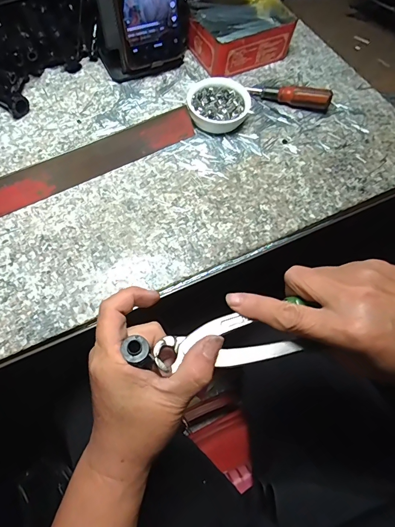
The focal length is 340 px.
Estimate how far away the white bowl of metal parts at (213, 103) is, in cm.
40.8
